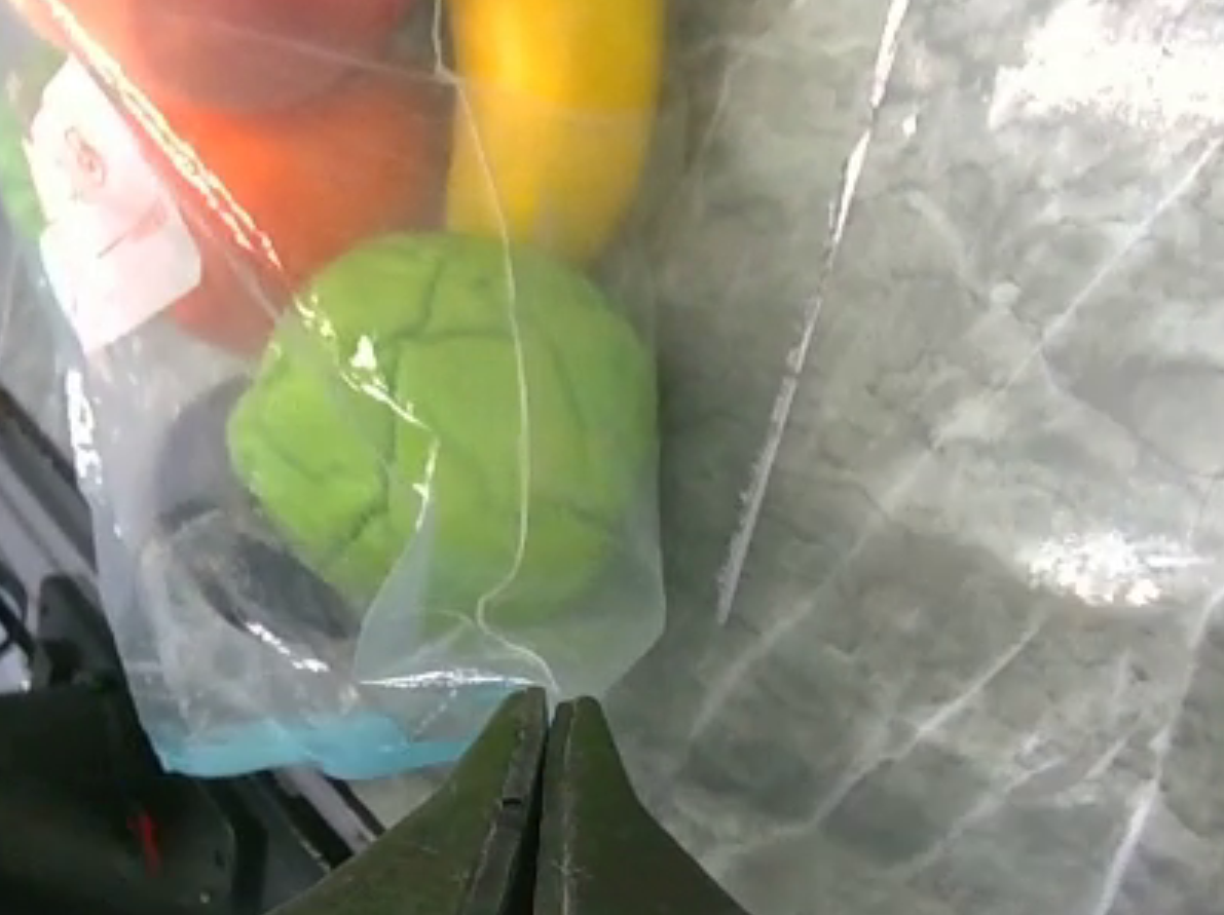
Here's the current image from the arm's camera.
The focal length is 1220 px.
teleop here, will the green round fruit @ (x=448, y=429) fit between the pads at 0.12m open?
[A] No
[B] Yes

[B] Yes

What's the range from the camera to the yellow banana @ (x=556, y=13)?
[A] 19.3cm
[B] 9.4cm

[A] 19.3cm

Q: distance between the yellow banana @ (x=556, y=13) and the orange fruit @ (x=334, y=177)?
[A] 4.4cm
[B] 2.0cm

[A] 4.4cm

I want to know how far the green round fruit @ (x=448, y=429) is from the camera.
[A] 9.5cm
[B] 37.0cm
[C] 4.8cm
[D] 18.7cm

[D] 18.7cm

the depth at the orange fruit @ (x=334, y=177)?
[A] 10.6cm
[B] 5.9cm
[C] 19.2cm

[C] 19.2cm

